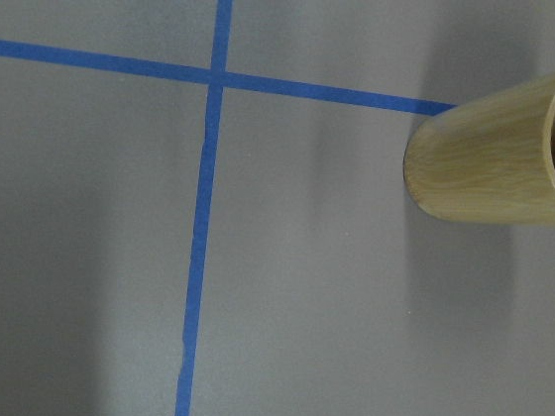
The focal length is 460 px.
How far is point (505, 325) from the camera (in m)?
0.35
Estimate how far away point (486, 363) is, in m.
0.35
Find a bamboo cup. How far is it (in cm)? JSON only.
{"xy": [483, 162], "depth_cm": 24.5}
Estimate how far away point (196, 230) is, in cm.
31.7
